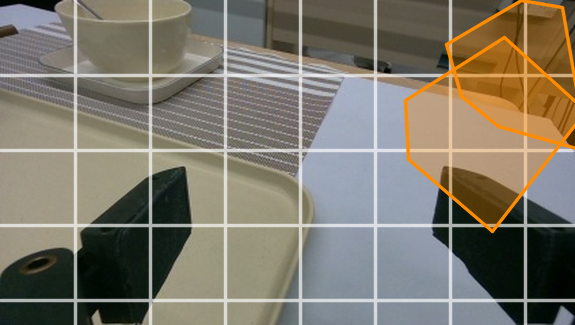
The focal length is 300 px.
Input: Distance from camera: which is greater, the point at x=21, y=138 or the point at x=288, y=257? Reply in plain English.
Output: The point at x=21, y=138, I'd say.
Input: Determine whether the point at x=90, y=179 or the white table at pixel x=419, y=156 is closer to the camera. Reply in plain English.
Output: The point at x=90, y=179 is closer.
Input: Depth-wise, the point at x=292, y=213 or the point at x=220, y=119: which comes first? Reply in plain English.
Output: I'd say the point at x=292, y=213.
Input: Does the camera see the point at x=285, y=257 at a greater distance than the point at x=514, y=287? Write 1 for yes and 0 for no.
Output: 1
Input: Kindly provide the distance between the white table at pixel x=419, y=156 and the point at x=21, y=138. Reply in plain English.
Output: That's roughly 31.1 cm.
